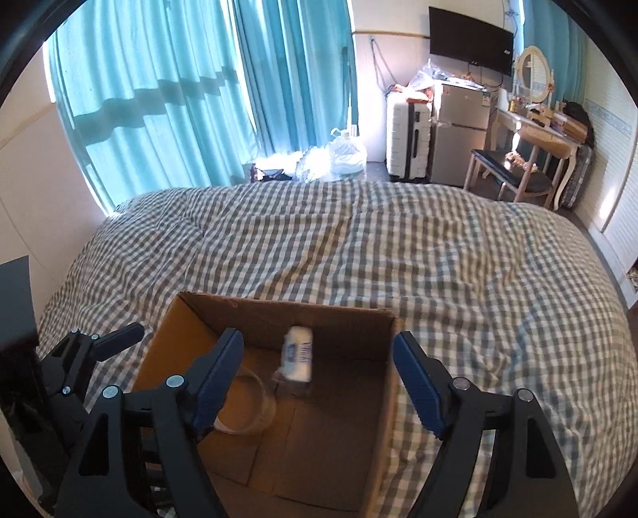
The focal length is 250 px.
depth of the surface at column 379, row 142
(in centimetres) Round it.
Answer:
186 centimetres
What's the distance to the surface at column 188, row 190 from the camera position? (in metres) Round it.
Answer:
0.59 metres
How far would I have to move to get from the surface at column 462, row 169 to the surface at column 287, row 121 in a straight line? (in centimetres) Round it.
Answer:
151 centimetres
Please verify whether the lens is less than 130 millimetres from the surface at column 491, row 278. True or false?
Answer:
false
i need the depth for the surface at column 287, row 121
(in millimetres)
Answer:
1892 millimetres
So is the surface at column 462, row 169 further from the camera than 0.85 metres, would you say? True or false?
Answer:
true
